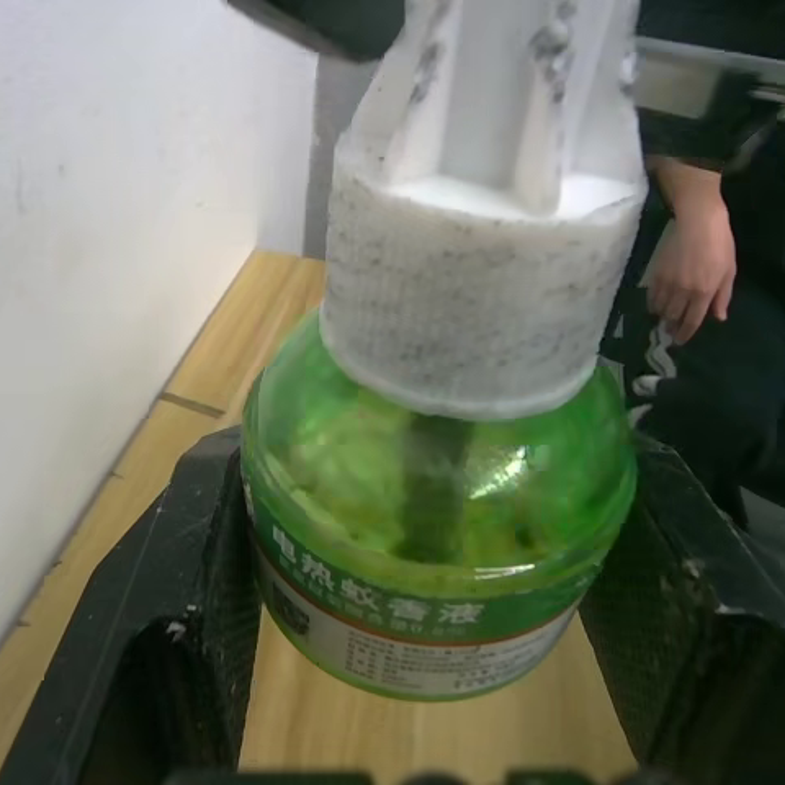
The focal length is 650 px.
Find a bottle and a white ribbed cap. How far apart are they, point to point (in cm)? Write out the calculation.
Bottle: at (440, 453), depth ≈ 5.8 cm
White ribbed cap: at (440, 273), depth ≈ 5.1 cm
Gap in the image plane ≈ 1.5 cm
Depth gap = 5.8 - 5.1 = 0.7 cm
Total distance = sqrt(gap in the image plane^2 + depth gap^2) = sqrt(1.5^2 + 0.7^2) = 1.7 cm
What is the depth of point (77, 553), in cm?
33.8
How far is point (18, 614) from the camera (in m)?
0.315
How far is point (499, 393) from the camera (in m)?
0.055
